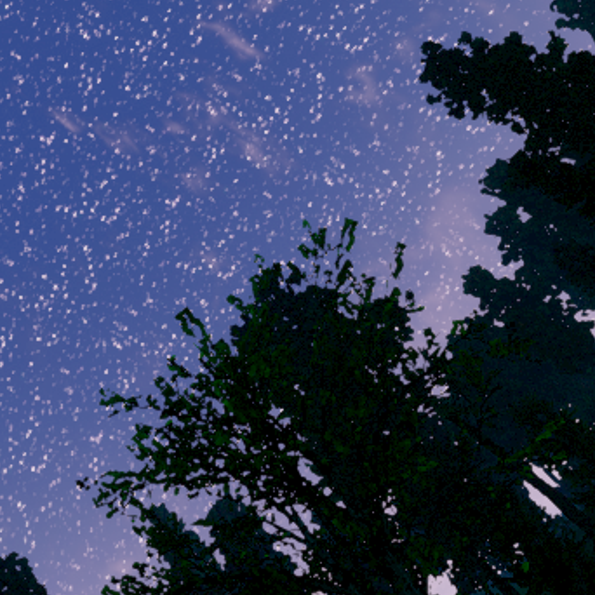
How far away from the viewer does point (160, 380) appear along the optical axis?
14.2m

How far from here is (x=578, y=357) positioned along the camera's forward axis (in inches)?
3324

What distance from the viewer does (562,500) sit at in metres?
66.7

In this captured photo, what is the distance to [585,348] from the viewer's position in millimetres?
83719

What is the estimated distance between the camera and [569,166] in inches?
1895

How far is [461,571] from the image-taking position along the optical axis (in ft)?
225

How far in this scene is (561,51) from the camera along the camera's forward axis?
64122 millimetres

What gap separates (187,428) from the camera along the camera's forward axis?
1754cm

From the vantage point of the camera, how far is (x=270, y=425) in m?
11.3
